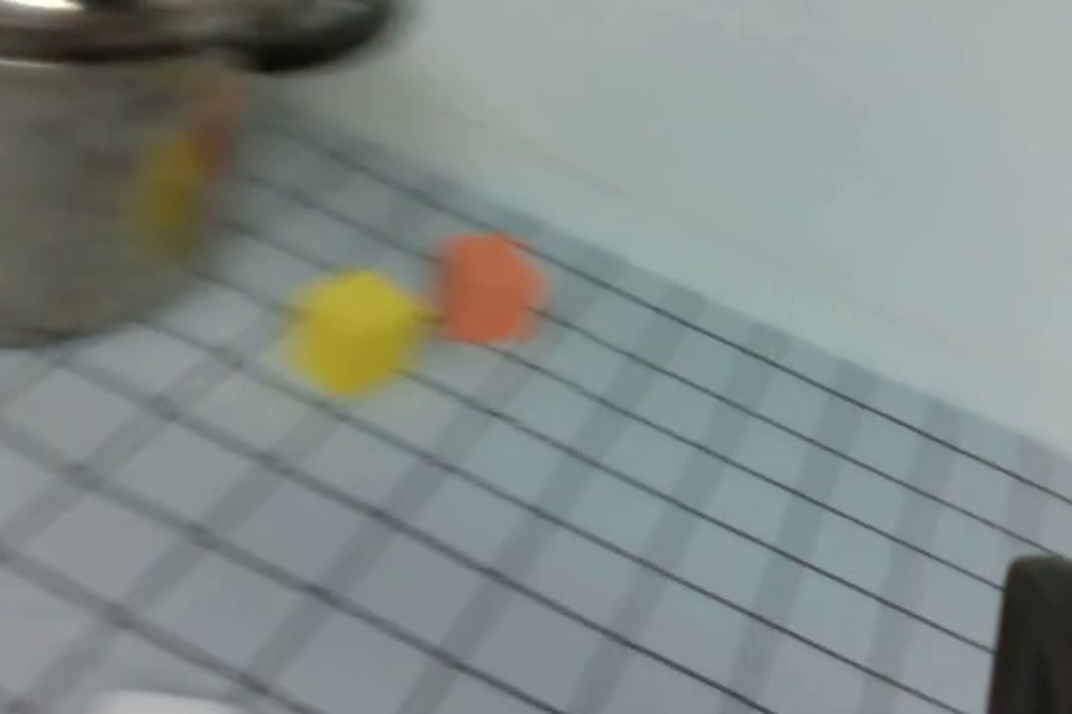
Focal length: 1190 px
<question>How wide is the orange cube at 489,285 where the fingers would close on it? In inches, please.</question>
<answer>Looks like 1.8 in.</answer>
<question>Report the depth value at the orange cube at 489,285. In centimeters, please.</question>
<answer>Roughly 51.9 cm.</answer>
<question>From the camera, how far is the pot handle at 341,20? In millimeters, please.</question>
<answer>The pot handle at 341,20 sits about 436 mm away.</answer>
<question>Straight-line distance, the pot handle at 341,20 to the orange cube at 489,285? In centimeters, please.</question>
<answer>Around 13.4 cm.</answer>
